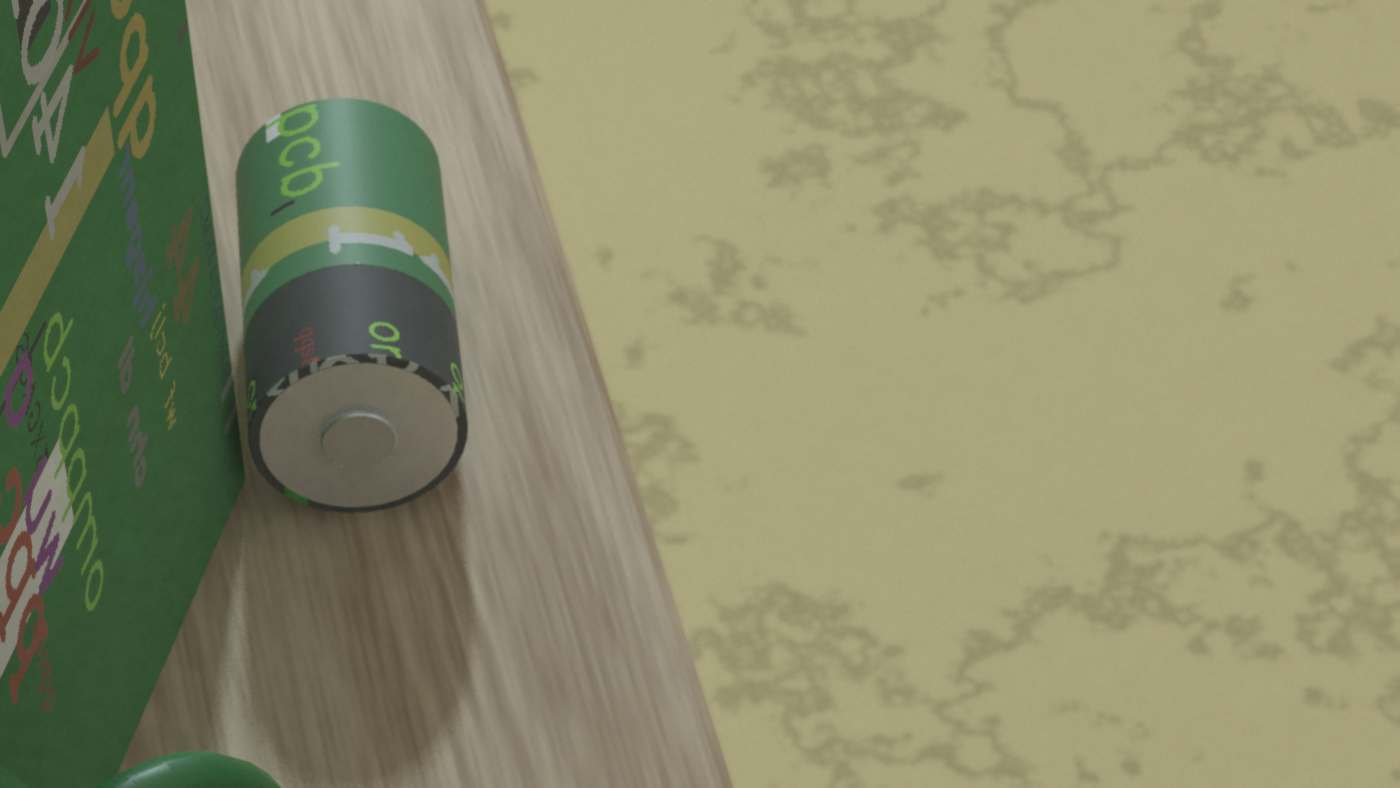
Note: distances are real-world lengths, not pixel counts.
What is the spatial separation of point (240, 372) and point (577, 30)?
1.32 m

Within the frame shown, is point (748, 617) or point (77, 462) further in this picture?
point (748, 617)

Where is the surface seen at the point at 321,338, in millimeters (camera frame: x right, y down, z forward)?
(-56, -8, 605)

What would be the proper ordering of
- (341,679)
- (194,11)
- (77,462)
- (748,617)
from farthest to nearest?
(748,617)
(194,11)
(341,679)
(77,462)

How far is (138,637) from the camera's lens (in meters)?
0.59

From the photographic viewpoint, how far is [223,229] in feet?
2.21

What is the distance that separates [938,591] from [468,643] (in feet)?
3.56

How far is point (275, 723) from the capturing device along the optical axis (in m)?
0.59

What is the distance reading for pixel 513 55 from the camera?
6.367 ft

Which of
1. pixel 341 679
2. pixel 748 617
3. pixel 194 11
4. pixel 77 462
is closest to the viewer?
pixel 77 462

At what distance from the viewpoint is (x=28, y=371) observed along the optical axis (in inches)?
20.59

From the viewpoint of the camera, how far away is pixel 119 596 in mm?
574

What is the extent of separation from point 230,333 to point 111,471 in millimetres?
94

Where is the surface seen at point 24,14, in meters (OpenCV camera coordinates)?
(-0.083, -0.047, 0.503)

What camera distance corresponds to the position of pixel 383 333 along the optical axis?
0.61 meters

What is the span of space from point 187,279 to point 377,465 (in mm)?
49

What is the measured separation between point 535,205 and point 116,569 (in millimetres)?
131

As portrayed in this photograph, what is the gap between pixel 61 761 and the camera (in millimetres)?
559

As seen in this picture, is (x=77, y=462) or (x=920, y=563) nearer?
(x=77, y=462)

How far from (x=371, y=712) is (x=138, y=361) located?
0.07 metres

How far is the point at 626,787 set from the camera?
22.96 inches

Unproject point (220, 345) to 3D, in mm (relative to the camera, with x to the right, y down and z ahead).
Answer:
(-71, -7, 606)
